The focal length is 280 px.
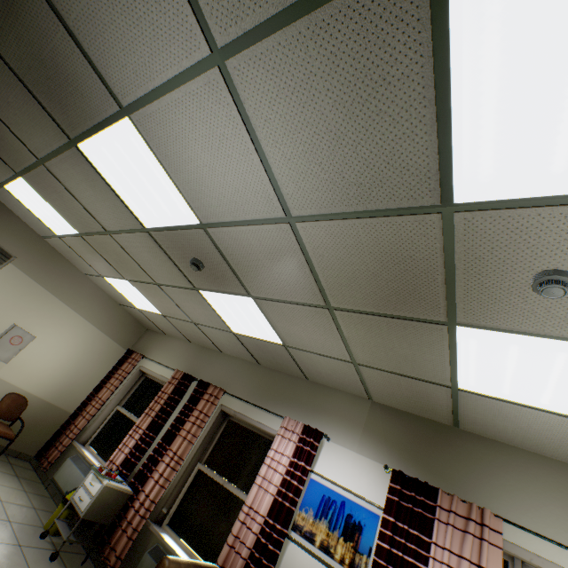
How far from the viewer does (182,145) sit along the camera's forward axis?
6.64 feet

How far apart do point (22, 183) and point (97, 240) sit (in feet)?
3.82

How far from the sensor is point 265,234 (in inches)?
91.5

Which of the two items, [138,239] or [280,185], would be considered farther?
[138,239]

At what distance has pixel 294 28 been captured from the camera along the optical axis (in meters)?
1.22

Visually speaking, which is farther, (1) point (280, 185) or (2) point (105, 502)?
(2) point (105, 502)

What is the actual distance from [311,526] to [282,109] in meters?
4.03

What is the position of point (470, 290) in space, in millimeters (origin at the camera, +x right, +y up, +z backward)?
(1179, -42, -1792)

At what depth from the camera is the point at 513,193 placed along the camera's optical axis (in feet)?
4.24

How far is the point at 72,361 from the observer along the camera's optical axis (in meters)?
6.09

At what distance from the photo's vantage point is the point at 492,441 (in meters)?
3.10

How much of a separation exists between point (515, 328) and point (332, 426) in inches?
108

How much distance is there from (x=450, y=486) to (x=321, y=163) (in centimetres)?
348

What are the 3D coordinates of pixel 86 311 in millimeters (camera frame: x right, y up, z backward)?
(-4338, -614, -6238)

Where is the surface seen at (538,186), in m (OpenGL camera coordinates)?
(1.10, 0.42, -1.23)

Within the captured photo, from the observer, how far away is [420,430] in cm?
344

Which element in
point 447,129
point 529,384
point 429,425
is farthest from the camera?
point 429,425

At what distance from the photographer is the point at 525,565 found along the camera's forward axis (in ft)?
8.33

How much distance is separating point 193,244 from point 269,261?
3.13 ft

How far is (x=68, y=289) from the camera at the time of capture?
5.95 meters

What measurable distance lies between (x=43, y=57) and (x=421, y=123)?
2601mm

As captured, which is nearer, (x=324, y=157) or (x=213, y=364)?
(x=324, y=157)

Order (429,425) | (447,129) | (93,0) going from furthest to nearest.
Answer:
(429,425) > (93,0) > (447,129)
